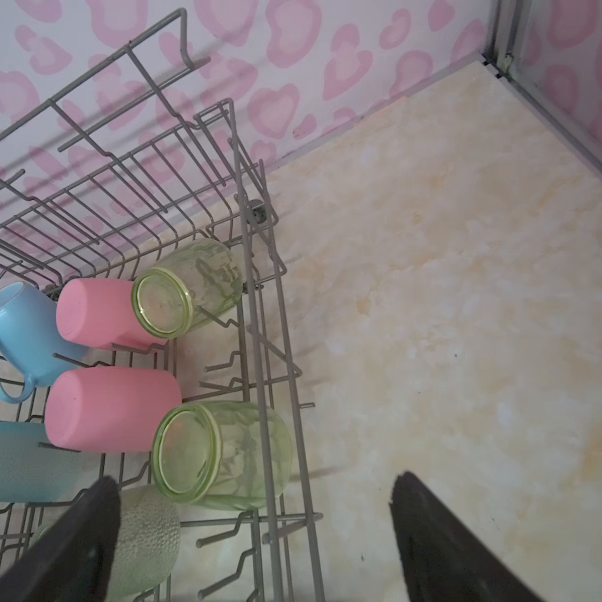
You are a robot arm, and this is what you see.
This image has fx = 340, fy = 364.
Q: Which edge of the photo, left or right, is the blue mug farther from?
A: right
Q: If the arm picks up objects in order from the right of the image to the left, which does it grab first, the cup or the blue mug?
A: the cup
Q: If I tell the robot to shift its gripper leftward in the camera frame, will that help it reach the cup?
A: yes
